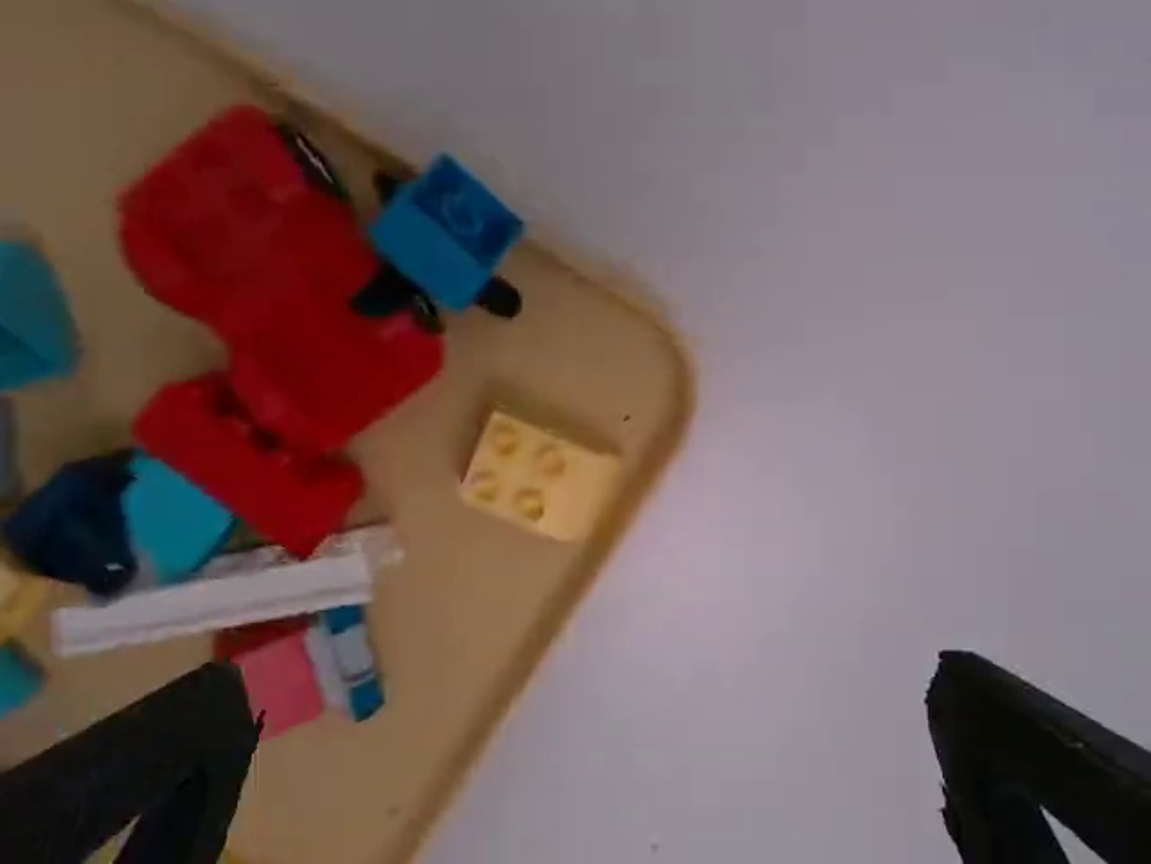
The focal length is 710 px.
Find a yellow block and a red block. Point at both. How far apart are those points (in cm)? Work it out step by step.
Yellow block: pixel (533, 477), depth: about 22.5 cm
Red block: pixel (294, 495), depth: about 21.2 cm
Difference in the image plane: about 7.2 cm
Depth difference = 22.5 - 21.2 = 1.3 cm
Distance = sqrt(difference in the image plane^2 + depth difference^2) = sqrt(7.2^2 + 1.3^2) = 7.3 cm
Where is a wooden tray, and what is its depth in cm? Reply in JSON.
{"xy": [105, 89], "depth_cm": 21.1}
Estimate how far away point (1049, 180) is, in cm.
22.8
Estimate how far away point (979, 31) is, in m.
0.22
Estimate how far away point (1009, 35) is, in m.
0.22
